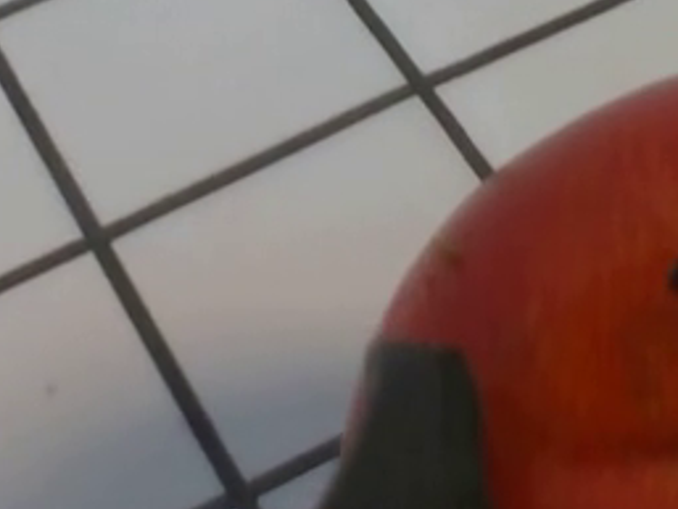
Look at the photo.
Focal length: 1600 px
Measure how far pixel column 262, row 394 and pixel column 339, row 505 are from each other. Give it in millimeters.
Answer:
108
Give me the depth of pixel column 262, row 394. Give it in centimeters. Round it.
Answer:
20
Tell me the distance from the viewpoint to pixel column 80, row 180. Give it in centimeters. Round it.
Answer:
22
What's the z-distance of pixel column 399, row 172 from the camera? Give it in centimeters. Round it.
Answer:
22
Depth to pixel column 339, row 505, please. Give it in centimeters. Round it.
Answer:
9
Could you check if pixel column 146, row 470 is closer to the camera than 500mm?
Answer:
Yes.
